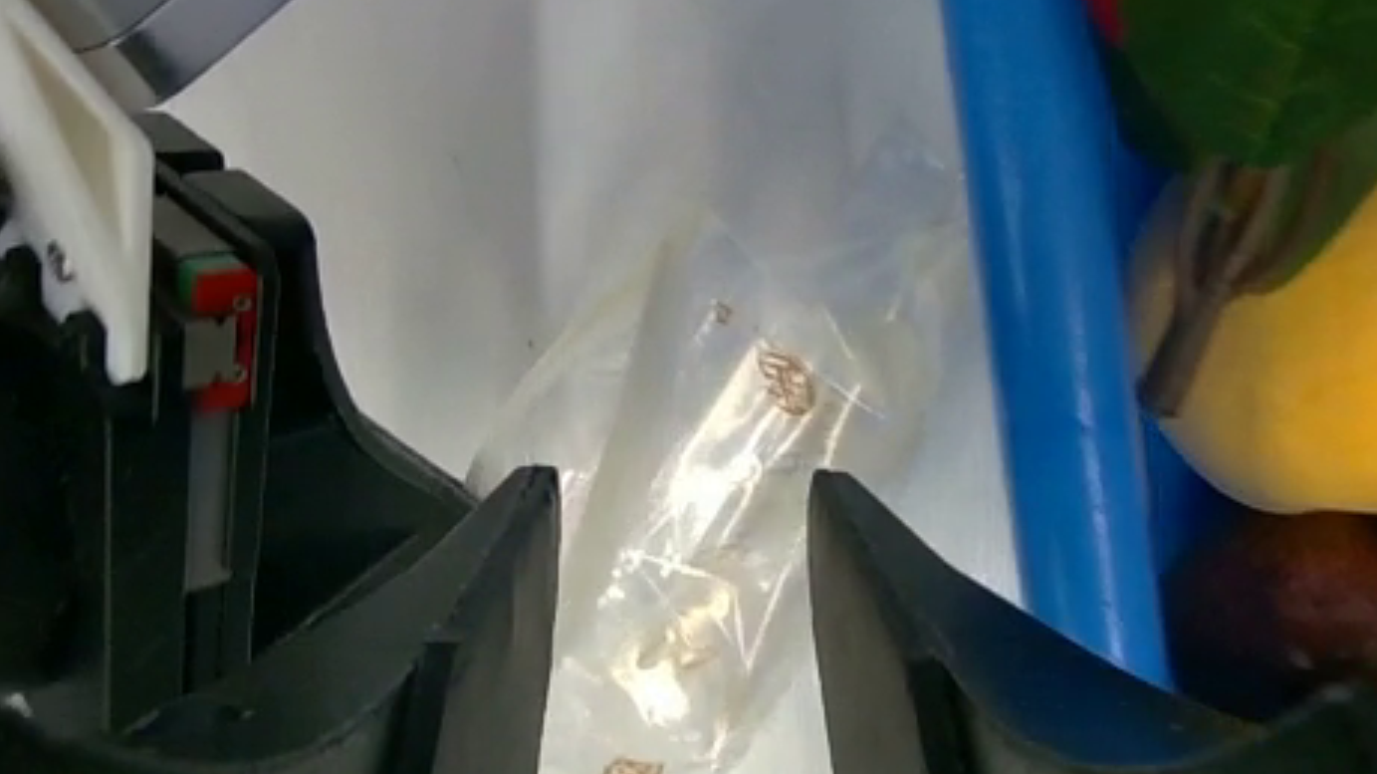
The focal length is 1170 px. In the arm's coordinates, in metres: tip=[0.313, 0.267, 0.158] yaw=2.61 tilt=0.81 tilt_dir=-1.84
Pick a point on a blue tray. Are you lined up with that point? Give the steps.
Blue tray: at (1109, 500)
Going straight down, the gripper lands at: (842, 369)
Gap right in the picture: about 0.053 m
Gap up in the picture: about -0.002 m
Picture right, in the arm's axes = (cos(yaw), sin(yaw)) = (cos(2.61), sin(2.61)) = (-0.862, 0.507)
Picture up, in the arm's axes = (-sin(yaw), cos(yaw)) = (-0.507, -0.862)
Move = gap right * picture right + gap up * picture up = 0.053 * (-0.862, 0.507) + (-0.002) * (-0.507, -0.862) = (-0.045, 0.029) m
New position = tip + move = (0.313, 0.267) + (-0.045, 0.029) = (0.268, 0.296) m
Length of the move = sqrt((-0.045)^2 + 0.029^2) = 0.054 m
Lined up (within 0.02 m)? 0.054 >= 0.02, so no
